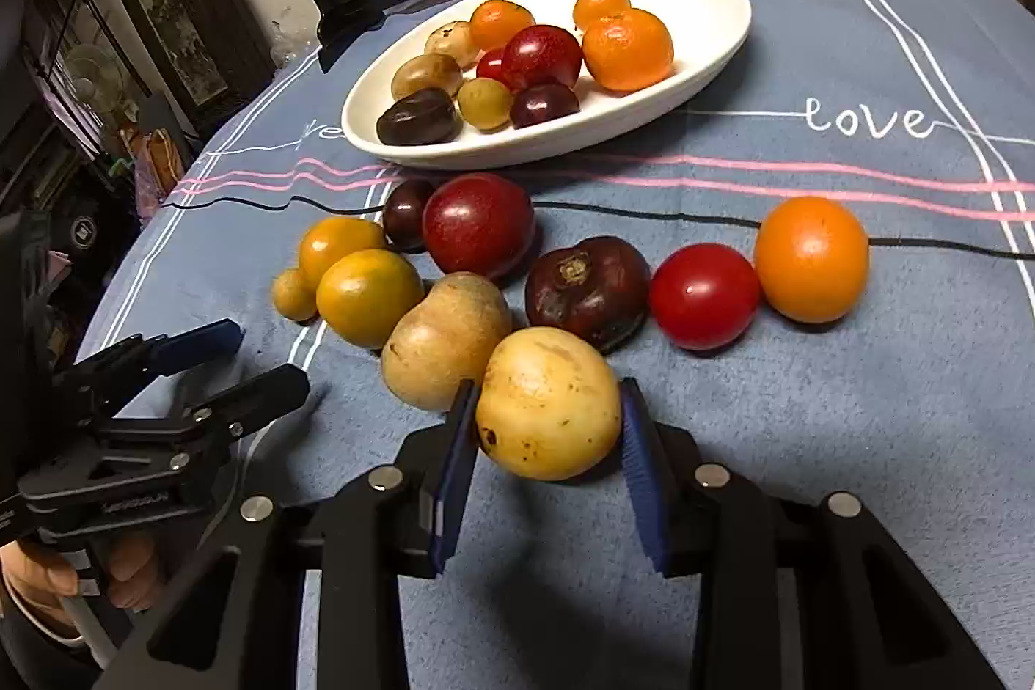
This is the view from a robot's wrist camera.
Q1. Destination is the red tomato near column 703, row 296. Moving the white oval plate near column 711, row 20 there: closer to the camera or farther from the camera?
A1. closer

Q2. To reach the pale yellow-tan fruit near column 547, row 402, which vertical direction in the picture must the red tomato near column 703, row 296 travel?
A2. down

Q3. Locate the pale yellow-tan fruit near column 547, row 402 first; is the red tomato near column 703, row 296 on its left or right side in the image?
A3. right

